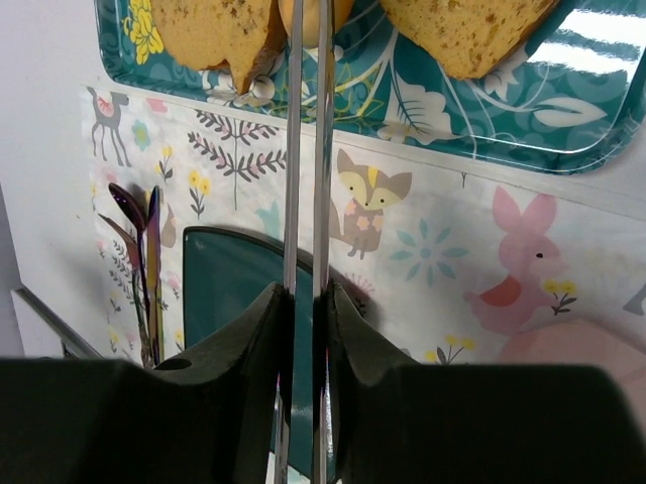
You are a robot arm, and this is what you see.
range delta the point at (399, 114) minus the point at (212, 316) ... -4.9 inches
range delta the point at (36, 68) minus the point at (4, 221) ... -8.7 inches
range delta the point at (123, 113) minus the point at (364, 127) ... 5.7 inches
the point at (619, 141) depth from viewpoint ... 5.8 inches
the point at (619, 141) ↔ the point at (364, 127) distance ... 4.5 inches
